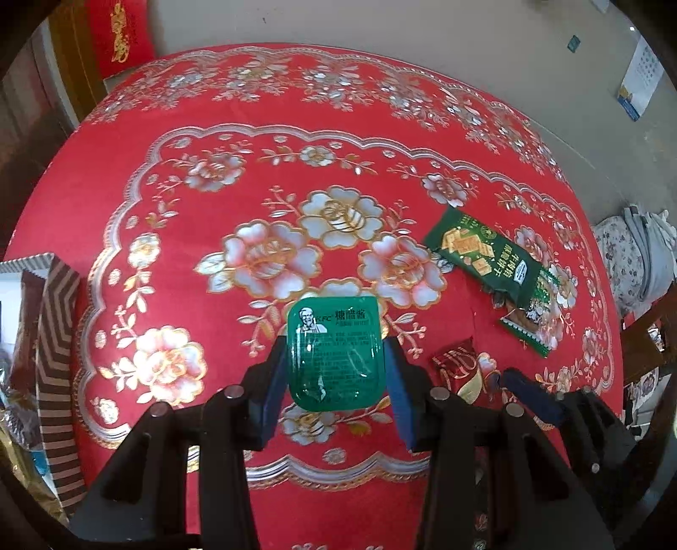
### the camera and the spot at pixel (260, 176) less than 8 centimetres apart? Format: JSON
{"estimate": false}

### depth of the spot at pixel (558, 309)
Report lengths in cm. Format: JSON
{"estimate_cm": 19.1}

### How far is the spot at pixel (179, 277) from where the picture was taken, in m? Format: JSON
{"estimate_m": 0.144}

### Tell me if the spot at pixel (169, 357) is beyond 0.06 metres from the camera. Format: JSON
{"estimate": true}

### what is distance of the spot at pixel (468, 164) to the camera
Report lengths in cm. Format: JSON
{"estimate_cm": 24.2}

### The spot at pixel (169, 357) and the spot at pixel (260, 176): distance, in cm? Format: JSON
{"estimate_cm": 14.4}

